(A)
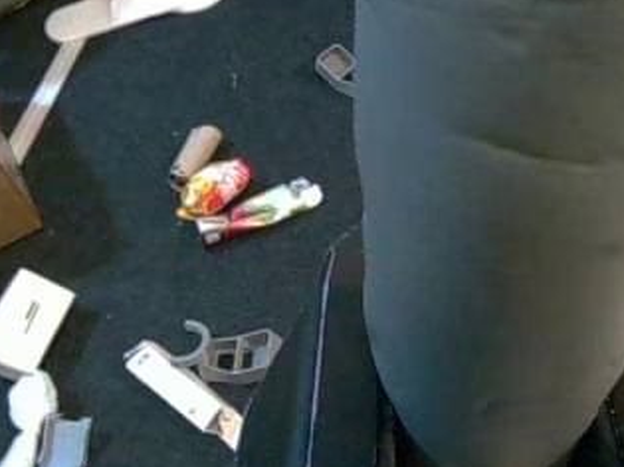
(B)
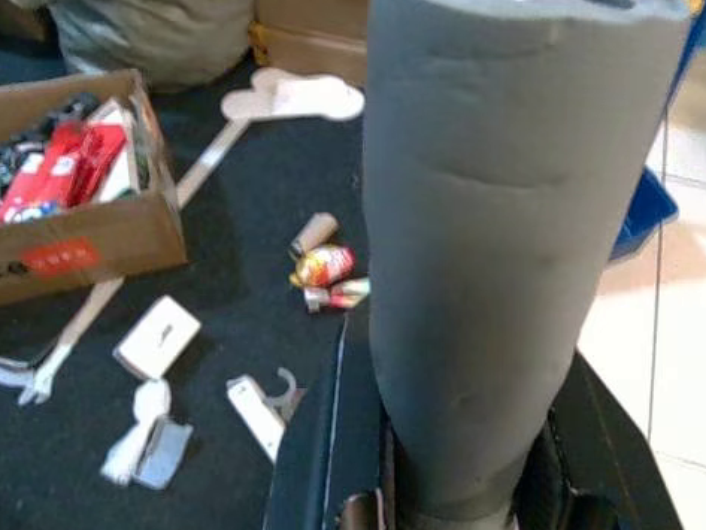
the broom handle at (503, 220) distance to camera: 0.050m
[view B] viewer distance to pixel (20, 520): 0.814m
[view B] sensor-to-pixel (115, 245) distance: 0.960m
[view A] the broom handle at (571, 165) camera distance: 0.063m
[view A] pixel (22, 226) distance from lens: 1.082m
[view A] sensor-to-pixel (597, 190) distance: 0.065m
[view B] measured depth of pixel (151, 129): 0.991m
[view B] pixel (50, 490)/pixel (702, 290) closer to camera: pixel (50, 490)
